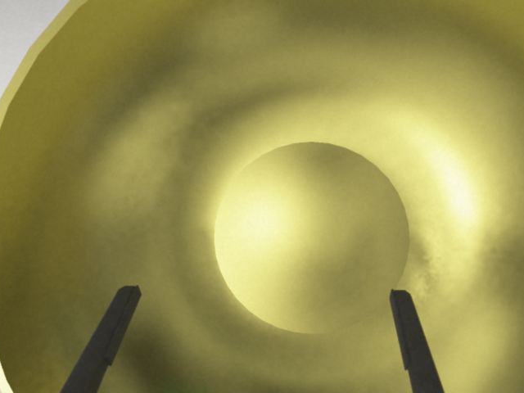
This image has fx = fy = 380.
What forward distance along the tool axis separates the fingertips from the bowl at pixel <317, 198>?
1: 0.217 meters
2: 0.052 meters
3: 0.134 meters
4: 0.083 meters
2

Along the gripper's pointing direction, how far is the fingertip plane from the point at <225, 132>?
1: 0.065 meters
2: 0.032 meters
1

Estimate the left/right move needed to align the gripper with the bowl at pixel <317, 198>. Use metres.
Right by 0.017 meters

Within 0.015 meters, is the end effector aimed at the point at <225, 132>?
1: No
2: Yes
1

